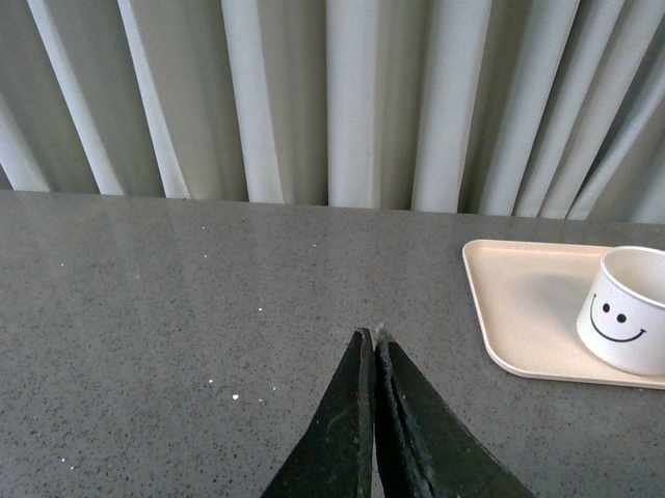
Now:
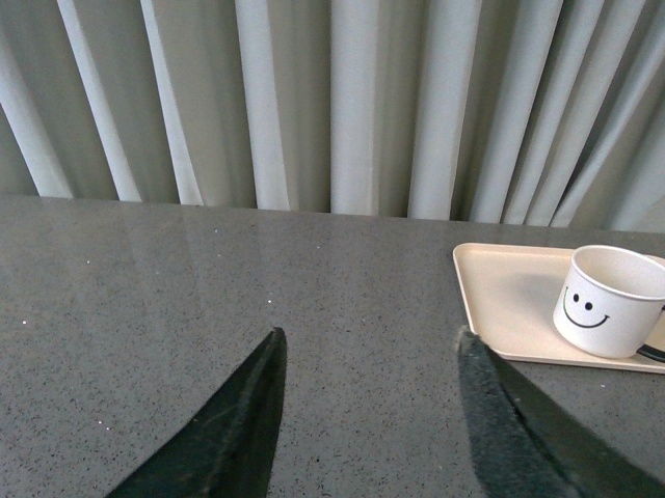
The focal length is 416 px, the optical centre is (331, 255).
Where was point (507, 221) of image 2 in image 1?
[520, 213]
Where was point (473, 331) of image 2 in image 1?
[485, 343]
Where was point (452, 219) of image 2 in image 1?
[460, 211]
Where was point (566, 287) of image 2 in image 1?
[594, 295]
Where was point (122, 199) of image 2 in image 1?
[102, 193]
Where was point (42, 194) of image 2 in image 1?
[15, 188]
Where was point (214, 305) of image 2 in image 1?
[199, 314]
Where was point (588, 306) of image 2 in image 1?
[621, 318]
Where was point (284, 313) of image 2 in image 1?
[276, 323]
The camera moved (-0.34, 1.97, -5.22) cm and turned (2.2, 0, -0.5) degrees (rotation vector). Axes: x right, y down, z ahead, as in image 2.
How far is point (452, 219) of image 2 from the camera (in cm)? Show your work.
Same point in image 1: (460, 211)
Lens distortion: small
With the camera's turn undone = (460, 211) rotated by (-2.2, 0, 0.5) degrees = (460, 228)
Disparity in y = 228 - 219 = 9 px, too small to triangulate
Depth by eye ≈ 71.5 cm
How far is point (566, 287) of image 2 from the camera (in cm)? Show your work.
Same point in image 1: (594, 295)
Lens distortion: small
With the camera's turn undone = (594, 295) rotated by (-2.2, 0, 0.5) degrees = (595, 313)
Disparity in x = 595 - 566 = 29 px
Pixels from centre = 595 - 331 = 264 px
Depth = (focal length * move right - pixels from centre * move ahead) / disparity = (416 * (-0.34) - 264 * (-5.22)) / 29 = (-141.44 - (-1378.08)) / 29 = 1236.64 / 29 = 42.6 cm
